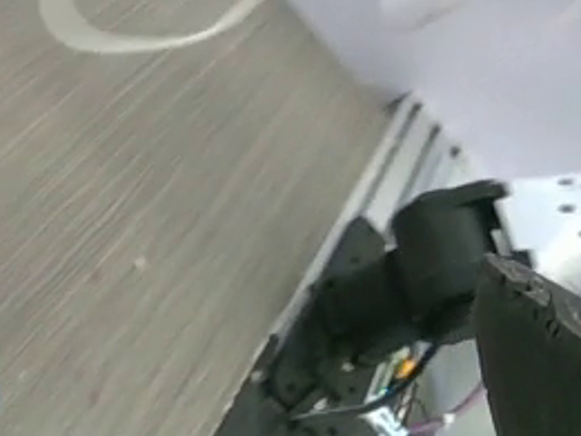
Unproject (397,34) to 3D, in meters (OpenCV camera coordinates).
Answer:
(0.101, -0.175, 0.827)

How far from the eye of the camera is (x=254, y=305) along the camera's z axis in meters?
0.580

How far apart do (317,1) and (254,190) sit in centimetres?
26.6

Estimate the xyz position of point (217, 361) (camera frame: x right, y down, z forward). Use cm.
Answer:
(-4.5, 8.6, 53.7)

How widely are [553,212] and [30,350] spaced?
306 millimetres

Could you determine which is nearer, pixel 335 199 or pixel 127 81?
pixel 127 81

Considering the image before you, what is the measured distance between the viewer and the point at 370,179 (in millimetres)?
748

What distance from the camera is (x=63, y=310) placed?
0.473 meters

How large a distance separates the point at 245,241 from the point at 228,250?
0.067 feet

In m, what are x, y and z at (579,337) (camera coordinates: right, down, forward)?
(0.034, 0.014, 0.105)

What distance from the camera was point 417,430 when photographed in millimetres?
638

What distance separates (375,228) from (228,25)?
0.663 feet

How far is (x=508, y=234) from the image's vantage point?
20.76 inches

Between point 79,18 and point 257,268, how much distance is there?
208 mm

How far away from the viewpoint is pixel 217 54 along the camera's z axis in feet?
2.218

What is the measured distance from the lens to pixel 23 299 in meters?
0.459

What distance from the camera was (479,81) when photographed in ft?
2.725

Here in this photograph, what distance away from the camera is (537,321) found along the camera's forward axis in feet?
0.391

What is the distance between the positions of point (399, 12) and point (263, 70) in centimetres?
17.5
